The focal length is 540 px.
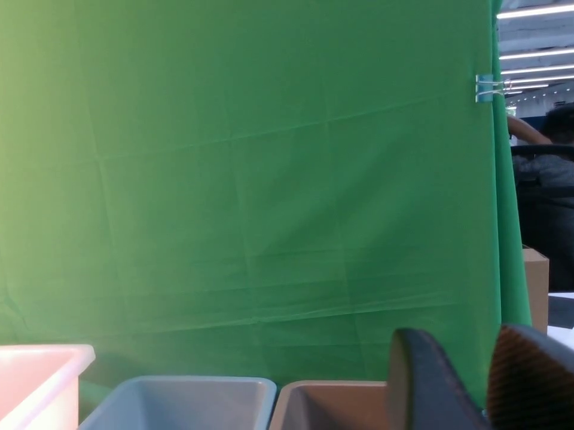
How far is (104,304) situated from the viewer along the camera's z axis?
2.521ft

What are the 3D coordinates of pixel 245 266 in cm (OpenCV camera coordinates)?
(-5.6, 6.9, 72.4)

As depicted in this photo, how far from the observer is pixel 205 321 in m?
0.750

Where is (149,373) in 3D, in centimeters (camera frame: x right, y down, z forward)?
(-20.1, 23.3, 78.4)

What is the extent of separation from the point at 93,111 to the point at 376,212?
39.0cm

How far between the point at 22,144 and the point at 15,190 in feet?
0.220

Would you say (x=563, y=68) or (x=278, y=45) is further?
(x=563, y=68)

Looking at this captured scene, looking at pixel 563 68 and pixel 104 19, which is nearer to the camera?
pixel 104 19

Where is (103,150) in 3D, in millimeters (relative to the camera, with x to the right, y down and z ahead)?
(-244, -87, 716)

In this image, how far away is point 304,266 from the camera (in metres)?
0.711

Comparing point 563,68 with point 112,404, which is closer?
point 112,404

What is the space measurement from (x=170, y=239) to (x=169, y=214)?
3.6 centimetres

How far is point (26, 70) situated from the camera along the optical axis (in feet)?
2.317

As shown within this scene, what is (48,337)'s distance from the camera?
2.607 ft

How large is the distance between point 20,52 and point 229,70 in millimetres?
281

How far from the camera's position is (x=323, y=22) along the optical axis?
2.105 ft

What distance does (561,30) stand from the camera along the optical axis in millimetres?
4280

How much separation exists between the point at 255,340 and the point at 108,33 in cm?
44.7

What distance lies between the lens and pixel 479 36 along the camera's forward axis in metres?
0.613

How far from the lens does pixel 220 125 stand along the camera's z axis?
2.251ft

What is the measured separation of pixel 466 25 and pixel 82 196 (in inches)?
20.70
